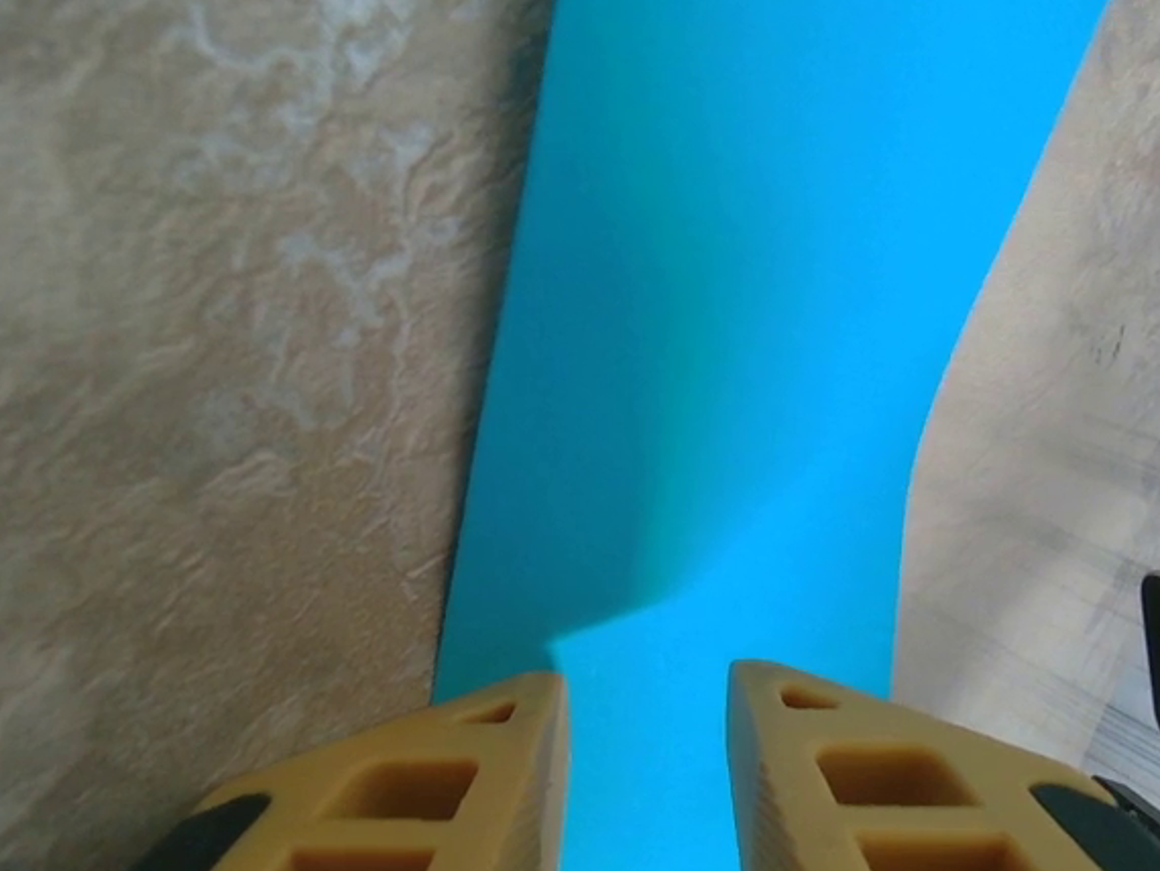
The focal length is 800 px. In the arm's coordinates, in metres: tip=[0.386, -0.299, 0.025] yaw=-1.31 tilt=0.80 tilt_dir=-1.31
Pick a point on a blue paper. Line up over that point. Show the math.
Blue paper: at (784, 292)
Where the gripper would land: (601, 669)
Offset right in the image ≈ 0.030 m
Offset up in the image ≈ 0.042 m
Image right, in the arm's axes = (cos(yaw), sin(yaw)) = (cos(-1.31), sin(-1.31)) = (0.258, -0.966)
Image up, in the arm's axes = (-sin(yaw), cos(yaw)) = (0.966, 0.258)
Move = offset right × image right + offset up × image up = 0.030 × (0.258, -0.966) + 0.042 × (0.966, 0.258) = (0.048, -0.018) m
Goal = tip + move = (0.386, -0.299) + (0.048, -0.018) = (0.434, -0.317) m
Length of the move = √(0.048² + (-0.018)²) = 0.051 m
Lined up to begin with (within 0.02 m)? 0.051 ≥ 0.02, so no
